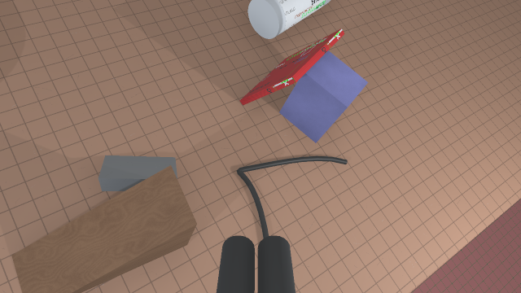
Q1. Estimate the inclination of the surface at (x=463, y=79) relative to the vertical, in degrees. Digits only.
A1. 90

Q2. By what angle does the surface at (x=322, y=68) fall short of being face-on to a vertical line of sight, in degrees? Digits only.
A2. 0

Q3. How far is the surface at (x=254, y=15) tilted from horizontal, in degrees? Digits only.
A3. 90

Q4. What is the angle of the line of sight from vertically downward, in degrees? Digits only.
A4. 30

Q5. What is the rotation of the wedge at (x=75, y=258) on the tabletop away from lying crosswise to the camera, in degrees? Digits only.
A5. 28

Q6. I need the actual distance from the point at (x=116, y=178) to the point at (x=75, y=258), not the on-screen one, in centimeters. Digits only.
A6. 8

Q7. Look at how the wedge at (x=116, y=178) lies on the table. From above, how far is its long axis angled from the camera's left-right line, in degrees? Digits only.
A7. 5

